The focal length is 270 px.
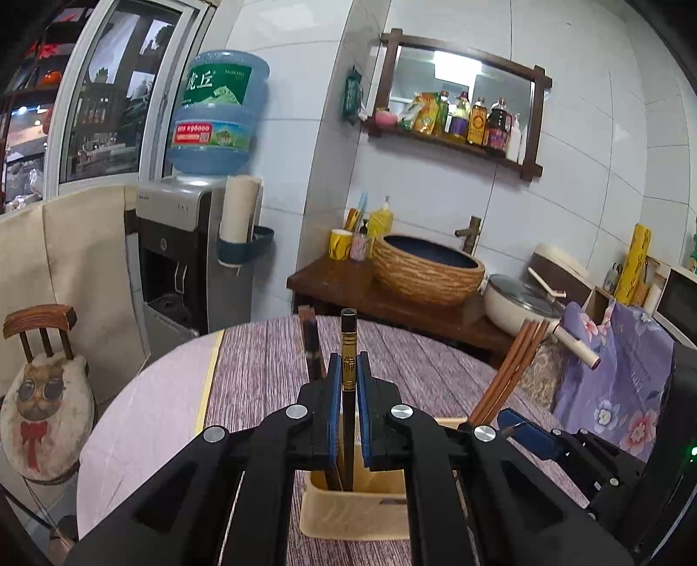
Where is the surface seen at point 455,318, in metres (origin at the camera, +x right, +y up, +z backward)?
(0.309, -0.077, -0.733)

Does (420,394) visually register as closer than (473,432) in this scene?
No

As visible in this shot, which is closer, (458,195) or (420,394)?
(420,394)

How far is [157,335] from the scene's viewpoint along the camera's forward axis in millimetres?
746

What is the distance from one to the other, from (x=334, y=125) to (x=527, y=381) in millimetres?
1006

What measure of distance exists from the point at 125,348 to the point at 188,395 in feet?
2.224

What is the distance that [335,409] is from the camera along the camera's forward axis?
0.080m

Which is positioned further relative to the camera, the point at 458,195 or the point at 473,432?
the point at 458,195

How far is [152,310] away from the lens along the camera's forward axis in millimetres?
714

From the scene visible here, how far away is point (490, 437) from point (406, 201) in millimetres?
1078

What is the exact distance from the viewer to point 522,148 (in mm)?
767

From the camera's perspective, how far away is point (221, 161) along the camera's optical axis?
23.93 inches

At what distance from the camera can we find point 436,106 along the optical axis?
31.28 inches

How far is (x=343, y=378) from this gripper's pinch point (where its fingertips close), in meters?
0.021

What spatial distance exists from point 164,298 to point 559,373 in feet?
4.302

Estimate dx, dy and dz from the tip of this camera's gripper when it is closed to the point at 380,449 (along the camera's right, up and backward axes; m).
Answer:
(0.009, -0.009, 0.066)

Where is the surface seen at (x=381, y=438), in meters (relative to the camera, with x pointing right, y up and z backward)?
(0.009, -0.042, -0.069)

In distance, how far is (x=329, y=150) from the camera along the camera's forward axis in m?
0.779

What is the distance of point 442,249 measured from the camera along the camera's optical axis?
3.157 ft

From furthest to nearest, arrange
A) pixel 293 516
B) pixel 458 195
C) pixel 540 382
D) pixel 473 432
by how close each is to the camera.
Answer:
pixel 458 195 → pixel 540 382 → pixel 293 516 → pixel 473 432

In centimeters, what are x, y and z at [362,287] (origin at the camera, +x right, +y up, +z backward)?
(4.0, 1.4, -81.9)

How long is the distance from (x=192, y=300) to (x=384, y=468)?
0.758 m

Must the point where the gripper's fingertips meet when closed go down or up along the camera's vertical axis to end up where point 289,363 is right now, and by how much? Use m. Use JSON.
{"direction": "down", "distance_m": 0.087}

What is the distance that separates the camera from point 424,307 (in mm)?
764

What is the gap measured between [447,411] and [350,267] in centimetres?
66.5

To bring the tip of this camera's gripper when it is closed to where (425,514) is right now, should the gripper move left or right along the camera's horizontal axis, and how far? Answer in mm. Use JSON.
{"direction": "right", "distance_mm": 17}

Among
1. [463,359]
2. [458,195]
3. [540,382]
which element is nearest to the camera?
[463,359]
